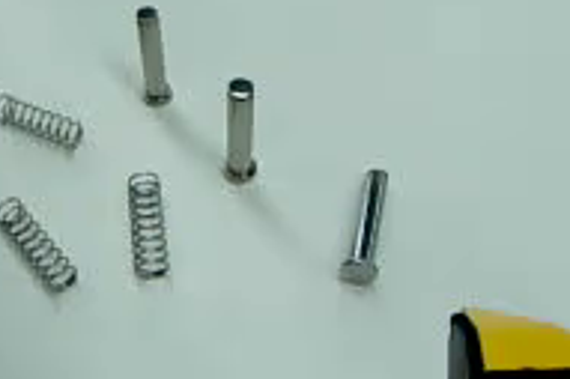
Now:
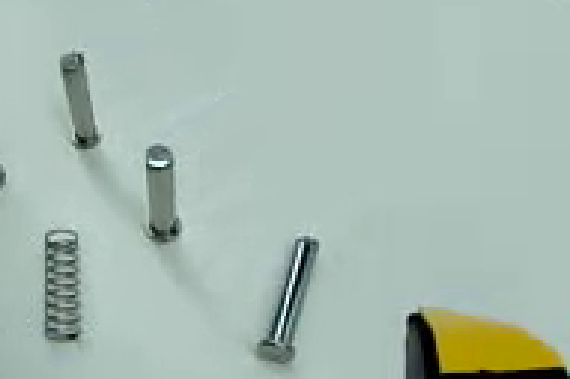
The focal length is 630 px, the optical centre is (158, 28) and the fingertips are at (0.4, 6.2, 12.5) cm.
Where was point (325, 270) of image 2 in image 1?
[395, 199]
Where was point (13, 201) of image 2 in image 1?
[91, 155]
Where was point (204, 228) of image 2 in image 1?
[276, 172]
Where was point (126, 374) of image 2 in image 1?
[213, 306]
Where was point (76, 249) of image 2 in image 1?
[158, 191]
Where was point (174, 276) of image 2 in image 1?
[254, 212]
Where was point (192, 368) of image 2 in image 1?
[276, 296]
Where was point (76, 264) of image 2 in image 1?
[159, 205]
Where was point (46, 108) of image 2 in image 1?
[116, 70]
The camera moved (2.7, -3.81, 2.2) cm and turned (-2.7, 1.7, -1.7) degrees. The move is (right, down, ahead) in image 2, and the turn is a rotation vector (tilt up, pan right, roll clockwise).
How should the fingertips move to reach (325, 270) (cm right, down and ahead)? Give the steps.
Match in image 1: (395, 199)
Lens distortion: large, but it has little effect on this depth
With the camera's turn undone = (395, 199) rotated by (2.7, -1.7, 1.7) degrees = (367, 172)
Disparity in y = 172 - 270 = -98 px
Pixels from centre = 172 - 28 = 144 px
Depth = (focal length · move down - pixels from centre · move ahead) / disparity = (630 · (-3.81) - 144 · 2.2) / (-98) = (-2400.3 - 316.8) / (-98) = -2717.1 / (-98) = 27.7 cm
Right of the camera ≈ 8.0 cm
Down from the camera ≈ 11.6 cm
From the fingertips = (right, down, depth) - fingertips = (8.0, 11.6, 27.7) - (0.4, 6.2, 12.5) = (7.6, 5.4, 15.2) cm
Would closing now pinch that exact spot? no
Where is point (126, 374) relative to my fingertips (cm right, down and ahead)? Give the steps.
Match in image 1: (213, 306)
Lens distortion: too large to triangulate
Depth ≈ 23.7 cm
Right of the camera ≈ -1.3 cm
Down from the camera ≈ 14.6 cm
From the fingertips = (right, down, depth) - fingertips = (-1.3, 14.6, 23.7) - (0.4, 6.2, 12.5) = (-1.7, 8.4, 11.2) cm
Would closing now pinch that exact spot? no
